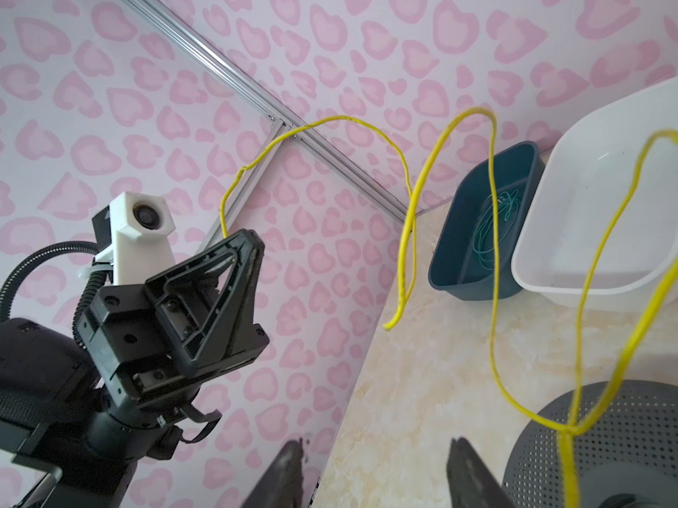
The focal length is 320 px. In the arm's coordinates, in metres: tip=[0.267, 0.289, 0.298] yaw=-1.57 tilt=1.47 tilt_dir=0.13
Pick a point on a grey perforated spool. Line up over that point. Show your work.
Grey perforated spool: pixel (675, 448)
Going straight down, the gripper lands: below the image
Gap right in the image ≈ 0.036 m
Gap up in the image ≈ 0.055 m
Image right, in the arm's axes = (cos(yaw), sin(yaw)) = (cos(-1.57), sin(-1.57)) = (0.001, -1.000)
Image up, in the arm's axes = (-sin(yaw), cos(yaw)) = (1.000, 0.001)
Move = gap right * image right + gap up * image up = 0.036 * (0.001, -1.000) + 0.055 * (1.000, 0.001) = (0.055, -0.036) m
Goal = tip + move = (0.267, 0.289) + (0.055, -0.036) = (0.322, 0.253) m
Distance to move = sqrt(0.055^2 + (-0.036)^2) = 0.066 m
Already lined up (within 0.02 m)? 0.066 >= 0.02, so no
